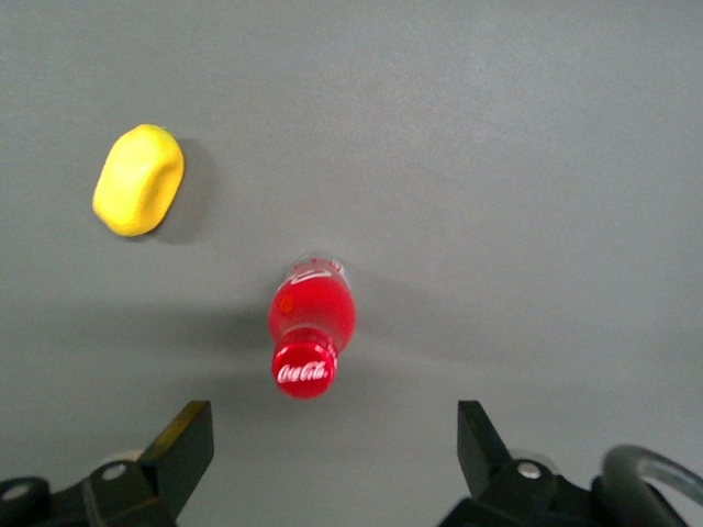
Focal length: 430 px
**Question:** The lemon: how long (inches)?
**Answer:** 3.2

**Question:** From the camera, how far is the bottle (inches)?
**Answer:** 8.2

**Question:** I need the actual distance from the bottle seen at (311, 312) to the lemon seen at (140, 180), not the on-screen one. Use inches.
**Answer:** 6.6

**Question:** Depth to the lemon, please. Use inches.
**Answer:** 11.2

